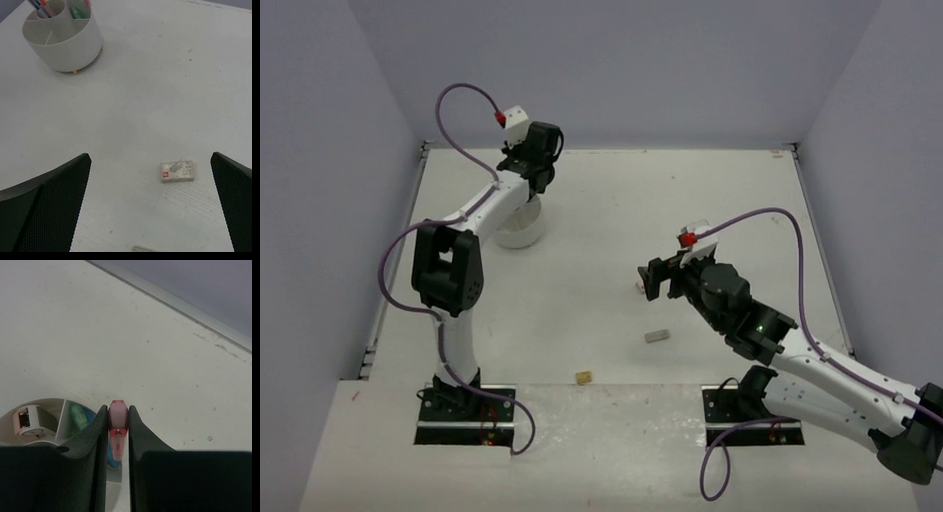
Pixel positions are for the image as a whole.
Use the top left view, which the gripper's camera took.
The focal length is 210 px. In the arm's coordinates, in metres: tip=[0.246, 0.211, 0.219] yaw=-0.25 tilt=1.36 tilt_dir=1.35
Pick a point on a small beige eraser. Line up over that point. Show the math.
Small beige eraser: pixel (177, 172)
Going straight down, the gripper lands at: (168, 199)
Error right in the image ≈ 0.017 m
Error up in the image ≈ 0.040 m
Image right, in the arm's axes = (cos(yaw), sin(yaw)) = (cos(-0.25), sin(-0.25)) = (0.969, -0.247)
Image up, in the arm's axes = (-sin(yaw), cos(yaw)) = (0.247, 0.969)
Move = error right × image right + error up × image up = 0.017 × (0.969, -0.247) + 0.040 × (0.247, 0.969) = (0.026, 0.035) m
New position = tip + move = (0.246, 0.211) + (0.026, 0.035) = (0.272, 0.246) m
Distance to move = √(0.026² + 0.035²) = 0.044 m
Lined up to begin with (within 0.02 m)? 0.044 ≥ 0.02, so no
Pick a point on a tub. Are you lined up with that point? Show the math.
Tub: pixel (63, 34)
Going straight down, the gripper lands at: (168, 199)
Error right in the image ≈ -0.197 m
Error up in the image ≈ 0.311 m
Image right, in the arm's axes = (cos(yaw), sin(yaw)) = (cos(-0.25), sin(-0.25)) = (0.969, -0.247)
Image up, in the arm's axes = (-sin(yaw), cos(yaw)) = (0.247, 0.969)
Move = error right × image right + error up × image up = -0.197 × (0.969, -0.247) + 0.311 × (0.247, 0.969) = (-0.114, 0.350) m
New position = tip + move = (0.246, 0.211) + (-0.114, 0.350) = (0.132, 0.561) m
Distance to move = √((-0.114)² + 0.350²) = 0.368 m
Lined up (within 0.02 m)? 0.368 ≥ 0.02, so no
